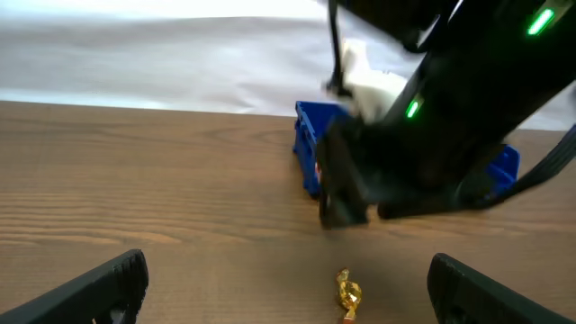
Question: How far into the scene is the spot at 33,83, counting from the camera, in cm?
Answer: 54 centimeters

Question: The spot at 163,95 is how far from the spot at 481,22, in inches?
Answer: 22 inches

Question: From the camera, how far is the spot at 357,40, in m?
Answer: 0.56 meters

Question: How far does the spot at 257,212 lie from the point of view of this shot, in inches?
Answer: 14 inches

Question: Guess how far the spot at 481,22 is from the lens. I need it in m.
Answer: 0.12 meters

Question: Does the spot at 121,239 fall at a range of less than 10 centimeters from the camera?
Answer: Nope

